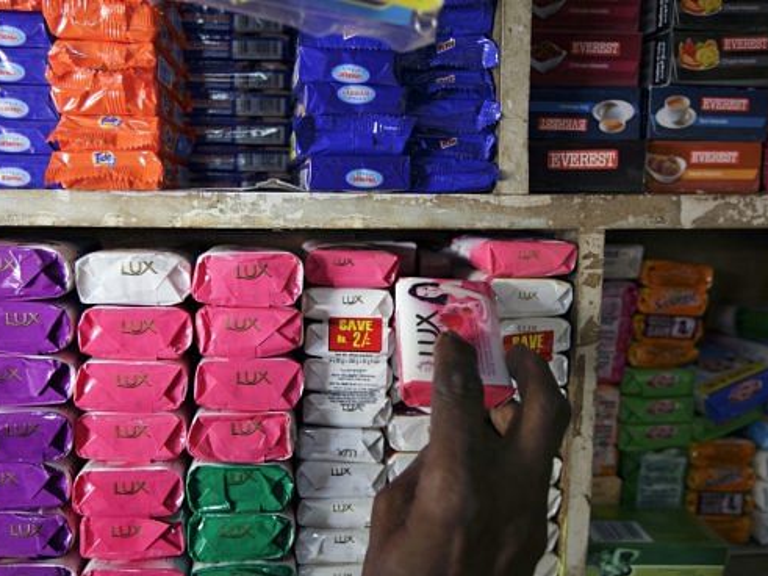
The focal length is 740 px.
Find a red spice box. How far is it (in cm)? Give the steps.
Position in the image: (703, 168)
Endpoints: (645, 168), (760, 168)
Size in pixels = 760 − 645 = 115 px
Actual size ≈ 9.0 cm
Depth = focal length × actual size ÷ size in pixels = 740 × 9.0 ÷ 115 = 57.9 cm
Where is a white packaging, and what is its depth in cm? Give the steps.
Position in the image: (133, 277)
Endpoints: (75, 276), (190, 277)
Size in pixels = √((190 − 75)² + (277 − 276)²) = 115 px
Actual size ≈ 7.8 cm
Depth = focal length × actual size ÷ size in pixels = 740 × 7.8 ÷ 115 = 50.2 cm
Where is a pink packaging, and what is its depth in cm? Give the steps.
Position in the image: (443, 316)
Endpoints: (405, 277), (498, 404)
Size in pixels = √((498 − 405)² + (404 − 277)²) = 157 px
Actual size ≈ 10.1 cm
Depth = focal length × actual size ÷ size in pixels = 740 × 10.1 ÷ 157 = 47.6 cm
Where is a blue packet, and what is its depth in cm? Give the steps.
Position in the image: (351, 135)
Endpoints: (294, 136), (413, 129)
Size in pixels = √((413 − 294)² + (136 − 129)²) = 119 px
Actual size ≈ 8.5 cm
Depth = focal length × actual size ÷ size in pixels = 740 × 8.5 ÷ 119 = 52.9 cm
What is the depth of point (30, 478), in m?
0.515
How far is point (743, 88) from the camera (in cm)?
58.0
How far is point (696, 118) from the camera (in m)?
0.577
